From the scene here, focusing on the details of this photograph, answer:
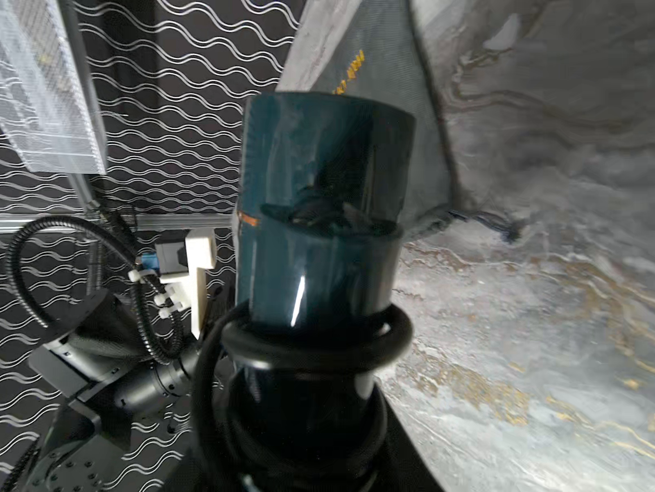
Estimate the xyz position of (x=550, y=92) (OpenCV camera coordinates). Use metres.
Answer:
(0.134, -0.087, 0.175)

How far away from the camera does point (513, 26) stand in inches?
7.44

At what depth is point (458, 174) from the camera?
0.23 m

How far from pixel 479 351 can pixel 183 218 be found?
0.93 metres

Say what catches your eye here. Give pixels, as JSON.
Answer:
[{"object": "dark teal hair dryer", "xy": [323, 191]}]

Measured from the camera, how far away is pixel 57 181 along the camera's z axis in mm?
641

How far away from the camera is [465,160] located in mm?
222

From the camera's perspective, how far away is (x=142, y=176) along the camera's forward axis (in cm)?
70.8

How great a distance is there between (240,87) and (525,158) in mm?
550

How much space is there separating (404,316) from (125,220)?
3.078 ft

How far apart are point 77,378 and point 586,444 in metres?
0.39

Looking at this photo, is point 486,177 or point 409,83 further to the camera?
point 409,83

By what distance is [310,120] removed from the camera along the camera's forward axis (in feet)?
0.21

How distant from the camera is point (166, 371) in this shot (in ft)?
0.87

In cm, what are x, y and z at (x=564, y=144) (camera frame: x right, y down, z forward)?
(13.9, -5.6, 17.1)

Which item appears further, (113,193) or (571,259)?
(113,193)

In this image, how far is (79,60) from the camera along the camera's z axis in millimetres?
344

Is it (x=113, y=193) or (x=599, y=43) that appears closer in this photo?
(x=599, y=43)
